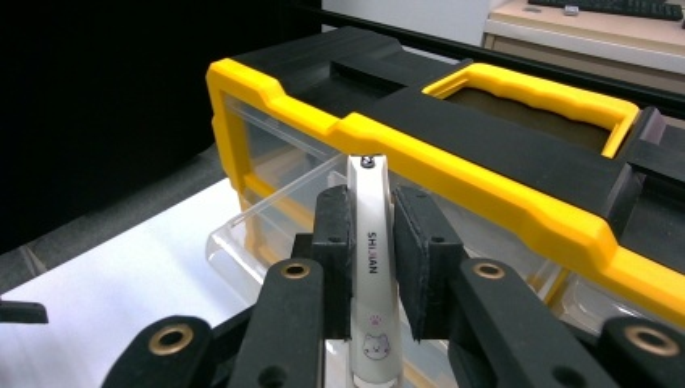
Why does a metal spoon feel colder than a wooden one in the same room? Metal conducts heat away from your hand faster than wood does.
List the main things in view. Black gripper, slim white item, storage case, white tabletop, keyboard
Camera-to-spot at (361, 162) range? Use a full sentence. Measured from the camera, the spot at (361, 162) is 93 mm away.
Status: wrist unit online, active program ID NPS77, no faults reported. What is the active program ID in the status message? The active program ID is NPS77.
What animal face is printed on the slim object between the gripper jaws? A cat face
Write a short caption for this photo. Gripper holding a slim item by a storage case
What depth would a depth sensor at the camera report for the spot at (643, 345)? Use a full sentence. The z-distance from the camera to the spot at (643, 345) is 54 mm.
Can you tell how far the slim white nail clipper at (370, 267) is from the camera? Use a full sentence. Looking through the camera, the slim white nail clipper at (370, 267) is about 85 mm away.
